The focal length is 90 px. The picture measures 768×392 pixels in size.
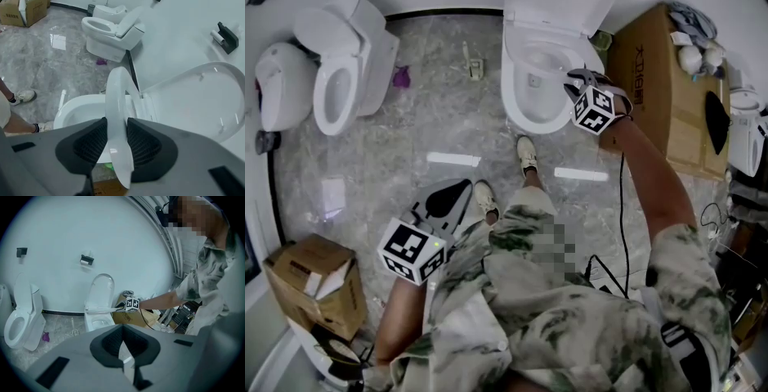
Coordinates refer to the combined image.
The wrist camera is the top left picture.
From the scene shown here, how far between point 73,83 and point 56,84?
19.0 cm

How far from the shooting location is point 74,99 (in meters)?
0.420

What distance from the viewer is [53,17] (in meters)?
0.933

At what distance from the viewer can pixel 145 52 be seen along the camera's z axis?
104.7cm

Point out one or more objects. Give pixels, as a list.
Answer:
- toilet seat [118,105]

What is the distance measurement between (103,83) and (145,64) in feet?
1.948

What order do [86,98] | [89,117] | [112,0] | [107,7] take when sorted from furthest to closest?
1. [112,0]
2. [107,7]
3. [89,117]
4. [86,98]

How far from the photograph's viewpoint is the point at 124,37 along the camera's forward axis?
0.846m

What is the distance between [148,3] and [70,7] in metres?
1.991

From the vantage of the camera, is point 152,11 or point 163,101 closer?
point 163,101

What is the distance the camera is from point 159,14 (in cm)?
75.2

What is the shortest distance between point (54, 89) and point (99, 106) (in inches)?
23.69

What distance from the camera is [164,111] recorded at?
0.507 metres

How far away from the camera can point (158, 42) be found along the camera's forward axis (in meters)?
0.836

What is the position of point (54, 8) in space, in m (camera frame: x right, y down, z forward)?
(-1.684, -2.054, 0.992)

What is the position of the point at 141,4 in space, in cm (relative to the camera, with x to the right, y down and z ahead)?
(41.6, -178.2, 105.9)

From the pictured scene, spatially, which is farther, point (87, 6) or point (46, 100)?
point (87, 6)

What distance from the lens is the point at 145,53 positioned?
1058mm
